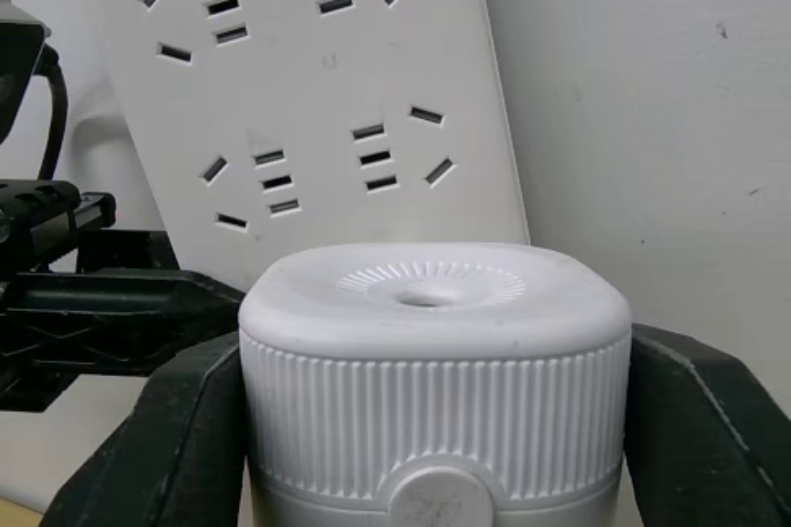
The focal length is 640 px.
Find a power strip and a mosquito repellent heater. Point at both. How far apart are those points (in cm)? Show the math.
Power strip: pixel (297, 36), depth ≈ 12.6 cm
Mosquito repellent heater: pixel (437, 386), depth ≈ 7.6 cm
Offset in the image plane ≈ 6.5 cm
Depth offset = 12.6 − 7.6 = 5.0 cm
Straight-line distance = √(offset in the image plane² + depth offset²) = √(6.5² + 5.0²) = 8.2 cm
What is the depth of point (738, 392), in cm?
7.1
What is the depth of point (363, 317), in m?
0.079
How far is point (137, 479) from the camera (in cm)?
6.3
